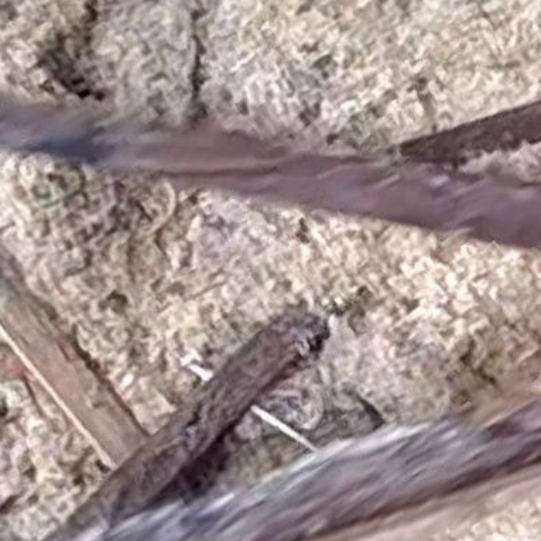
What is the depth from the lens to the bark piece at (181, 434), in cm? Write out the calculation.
Opposite edges: (60, 540), (301, 306)
Physical span parallel to the image plane ≈ 13.0 cm
Apparent span = √((301 - 60)² + (540 - 306)²) = 336 px
Focal length ≈ 1090 px
Depth = focal length × physical span / apparent span = 1090 × 13.0 / 336 = 42.2 cm
